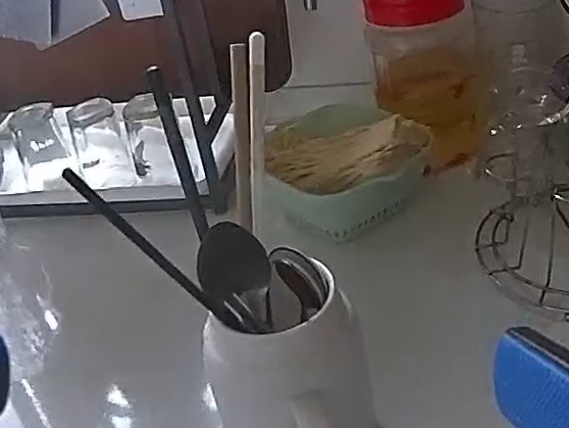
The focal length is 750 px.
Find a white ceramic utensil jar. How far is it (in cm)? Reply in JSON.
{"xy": [294, 390], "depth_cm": 36.0}
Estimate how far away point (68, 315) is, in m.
0.595
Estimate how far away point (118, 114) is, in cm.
75.6
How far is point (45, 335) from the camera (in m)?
0.577
